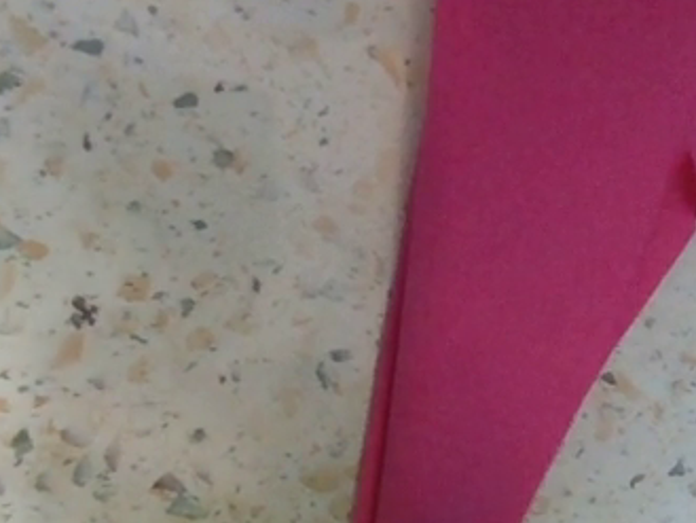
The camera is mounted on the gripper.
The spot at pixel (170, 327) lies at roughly 85 mm from the camera.
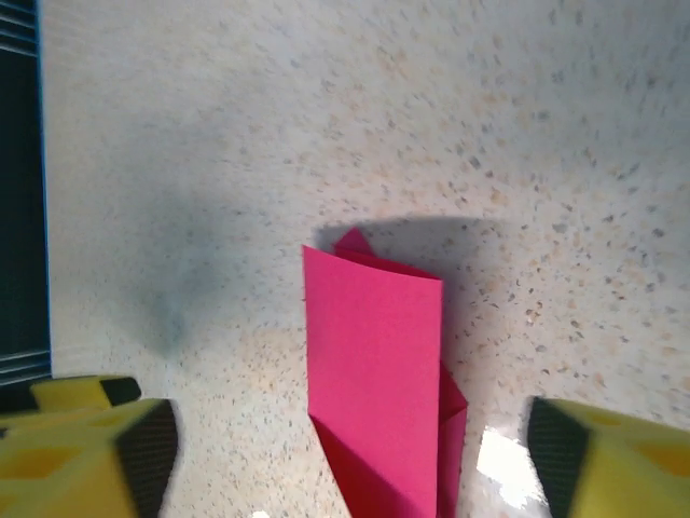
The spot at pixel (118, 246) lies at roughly 407 mm from the camera.
